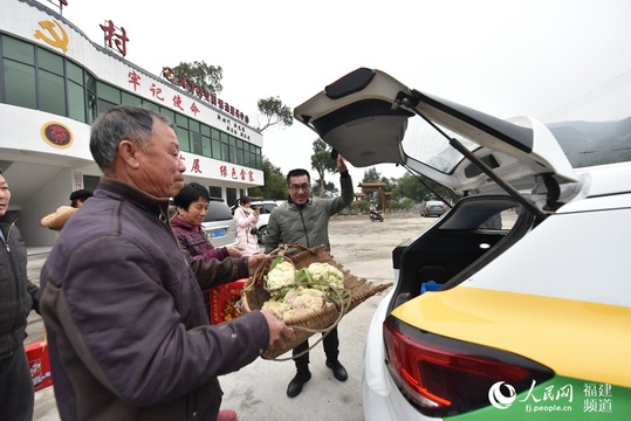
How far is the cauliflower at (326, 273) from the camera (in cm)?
176.7
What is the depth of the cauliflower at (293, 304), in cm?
145.9
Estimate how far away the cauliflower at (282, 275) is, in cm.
167.1
